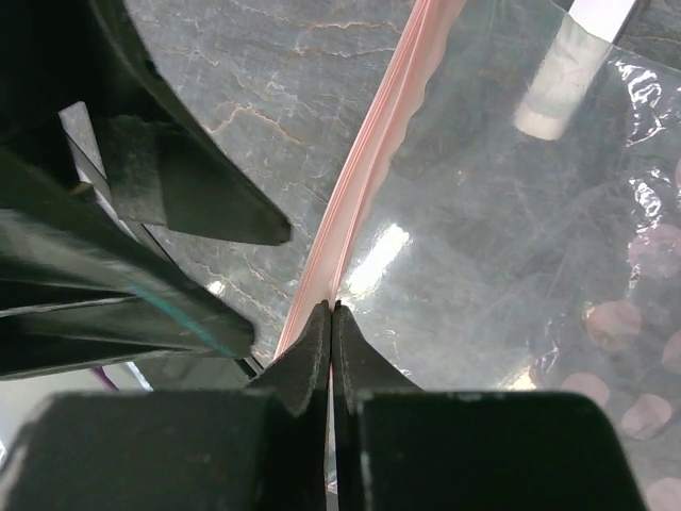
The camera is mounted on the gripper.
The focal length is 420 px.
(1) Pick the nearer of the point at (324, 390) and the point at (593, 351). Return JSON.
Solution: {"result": "point at (324, 390)"}
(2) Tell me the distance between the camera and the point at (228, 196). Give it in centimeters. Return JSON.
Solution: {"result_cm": 16.5}
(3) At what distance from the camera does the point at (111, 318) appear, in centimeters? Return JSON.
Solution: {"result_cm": 12.0}
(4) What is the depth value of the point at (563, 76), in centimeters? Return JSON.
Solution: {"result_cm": 23.8}
